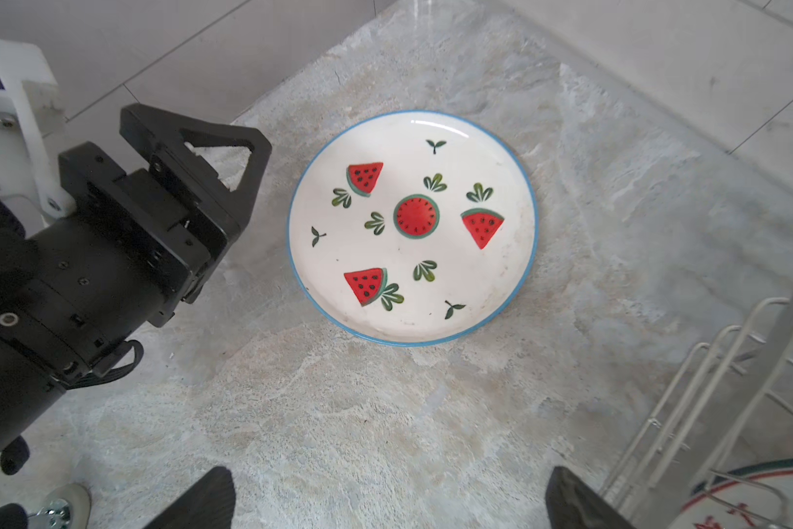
Where is the watermelon-print plate @ (413,221) left-right relative to the gripper fingers, and how far?

right: 3.0 cm

Find the gripper-frame vertical offset from the pointing axis to the watermelon-print plate @ (413,221).

up: 1.7 cm

